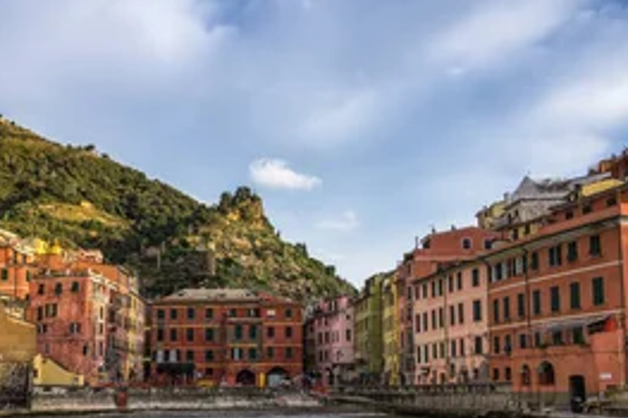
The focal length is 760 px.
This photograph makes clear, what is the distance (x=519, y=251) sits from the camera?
5301 centimetres

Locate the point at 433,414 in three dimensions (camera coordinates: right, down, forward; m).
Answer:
(8.63, 15.03, 54.88)

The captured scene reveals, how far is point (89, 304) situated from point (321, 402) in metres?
25.5

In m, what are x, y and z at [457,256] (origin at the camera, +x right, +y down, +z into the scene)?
(12.59, 4.51, 69.28)

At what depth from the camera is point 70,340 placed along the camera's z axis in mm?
74863

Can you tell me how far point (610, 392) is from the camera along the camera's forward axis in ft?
130

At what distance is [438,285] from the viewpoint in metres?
65.2

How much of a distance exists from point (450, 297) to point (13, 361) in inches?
1404

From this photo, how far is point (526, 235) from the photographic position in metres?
57.7

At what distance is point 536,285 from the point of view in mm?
50871

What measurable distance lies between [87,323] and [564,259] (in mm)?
47536

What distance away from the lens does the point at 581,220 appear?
156 ft

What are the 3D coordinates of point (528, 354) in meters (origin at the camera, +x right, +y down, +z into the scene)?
(14.03, 9.73, 50.71)

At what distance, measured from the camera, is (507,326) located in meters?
53.6

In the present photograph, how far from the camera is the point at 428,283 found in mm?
66952
